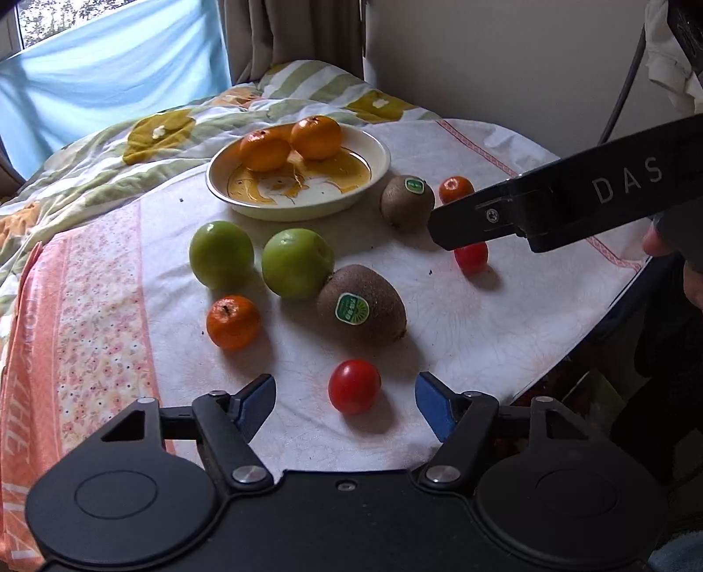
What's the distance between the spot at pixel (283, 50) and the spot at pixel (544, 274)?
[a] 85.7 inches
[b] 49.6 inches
b
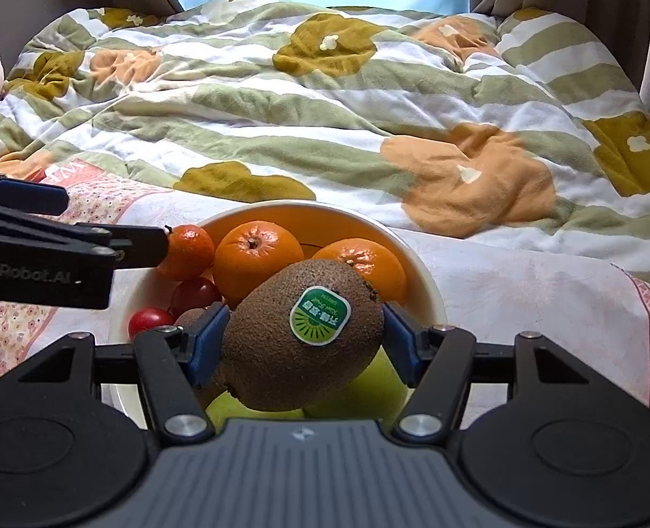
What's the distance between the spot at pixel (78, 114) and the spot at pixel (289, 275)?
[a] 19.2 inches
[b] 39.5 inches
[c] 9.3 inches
b
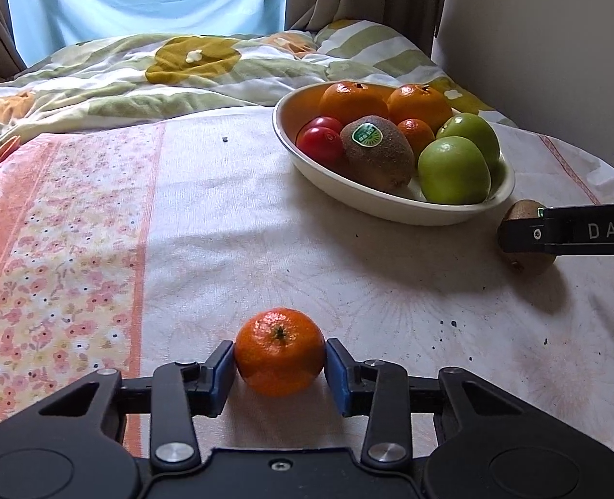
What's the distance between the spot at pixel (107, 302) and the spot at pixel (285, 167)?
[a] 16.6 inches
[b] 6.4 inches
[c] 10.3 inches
b
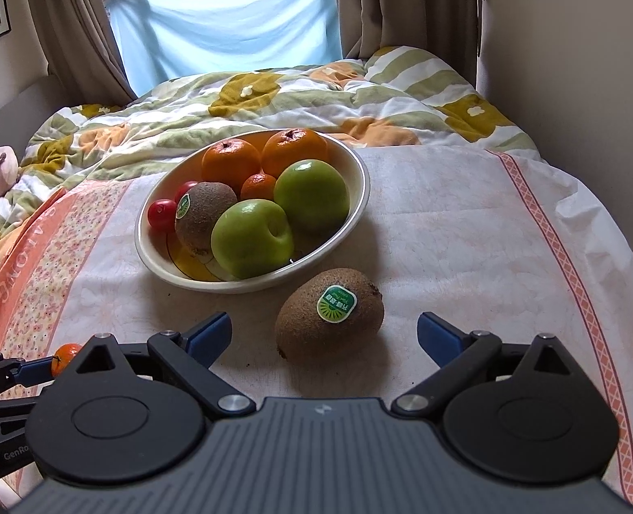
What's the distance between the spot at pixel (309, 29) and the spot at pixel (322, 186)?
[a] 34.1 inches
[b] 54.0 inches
b
